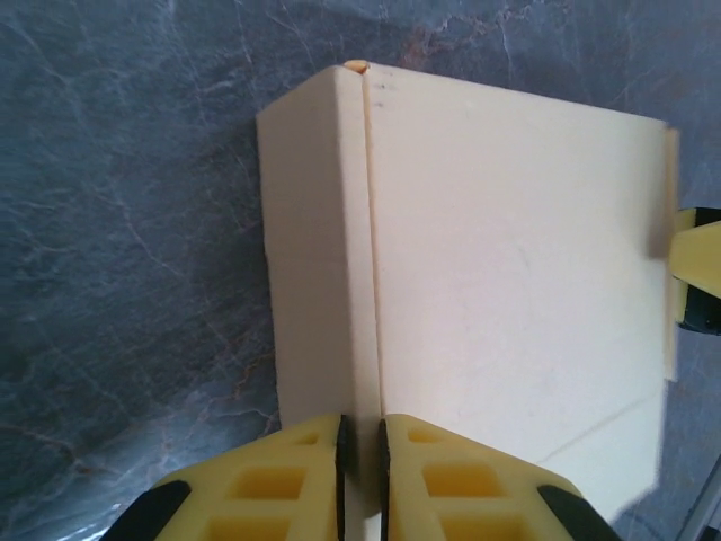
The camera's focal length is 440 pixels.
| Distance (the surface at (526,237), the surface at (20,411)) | 12.0 centimeters |
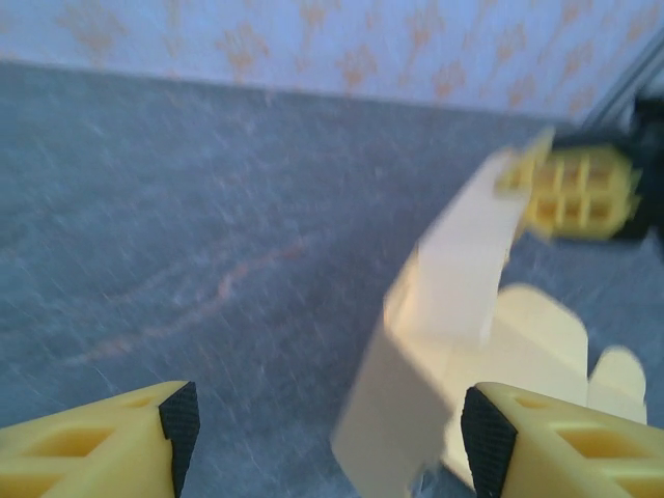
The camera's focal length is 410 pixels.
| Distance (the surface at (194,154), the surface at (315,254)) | 14.6 centimeters |
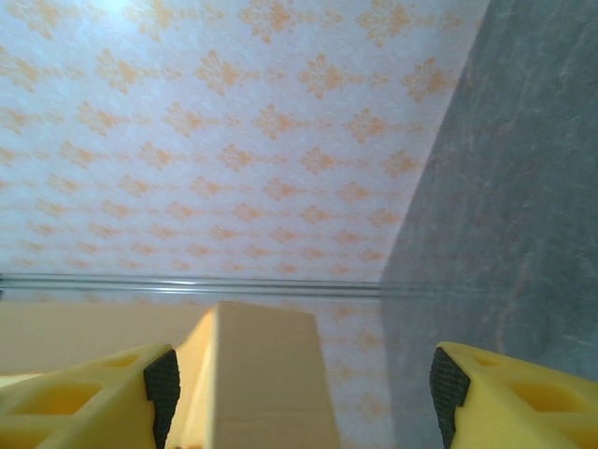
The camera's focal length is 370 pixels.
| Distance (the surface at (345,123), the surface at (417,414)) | 44.1 centimeters |
